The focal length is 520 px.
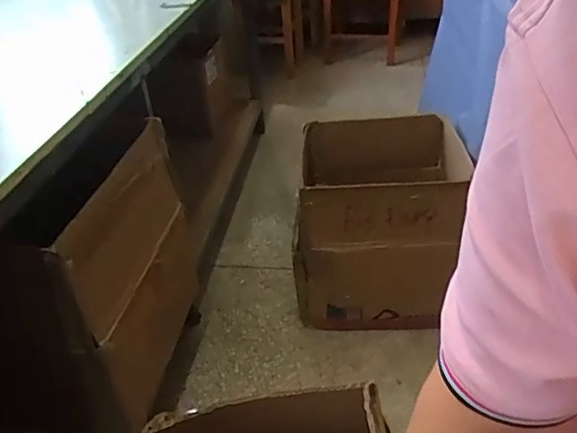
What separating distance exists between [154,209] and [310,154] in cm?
48.6

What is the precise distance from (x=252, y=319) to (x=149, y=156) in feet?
2.097

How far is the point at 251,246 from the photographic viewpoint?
5.464 ft

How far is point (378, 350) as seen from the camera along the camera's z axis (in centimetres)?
130.1

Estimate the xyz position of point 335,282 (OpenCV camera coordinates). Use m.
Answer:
(0.114, 0.159, 1.262)

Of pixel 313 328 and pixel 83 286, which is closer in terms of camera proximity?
pixel 83 286

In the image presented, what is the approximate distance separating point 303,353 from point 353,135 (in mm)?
572

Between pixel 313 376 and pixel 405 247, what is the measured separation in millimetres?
386

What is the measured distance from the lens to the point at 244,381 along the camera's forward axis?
1.258m

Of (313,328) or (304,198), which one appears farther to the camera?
(313,328)

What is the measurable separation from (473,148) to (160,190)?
2.322 ft

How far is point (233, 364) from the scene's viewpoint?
4.255 ft

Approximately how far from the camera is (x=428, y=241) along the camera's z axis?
47.54 inches

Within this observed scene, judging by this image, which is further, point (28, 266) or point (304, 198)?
point (304, 198)

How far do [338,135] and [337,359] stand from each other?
0.566 metres

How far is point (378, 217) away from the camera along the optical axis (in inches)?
45.66

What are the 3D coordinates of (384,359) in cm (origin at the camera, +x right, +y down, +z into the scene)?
(23.3, 34.7, 127.5)

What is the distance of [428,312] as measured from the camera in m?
1.346

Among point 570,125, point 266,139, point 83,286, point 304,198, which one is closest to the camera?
point 570,125

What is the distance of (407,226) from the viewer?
1178mm

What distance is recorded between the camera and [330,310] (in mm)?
1318

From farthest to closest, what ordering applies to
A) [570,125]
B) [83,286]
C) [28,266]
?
[83,286] > [28,266] > [570,125]

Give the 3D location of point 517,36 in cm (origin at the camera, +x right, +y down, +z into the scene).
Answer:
(8.9, -7.0, 20.7)
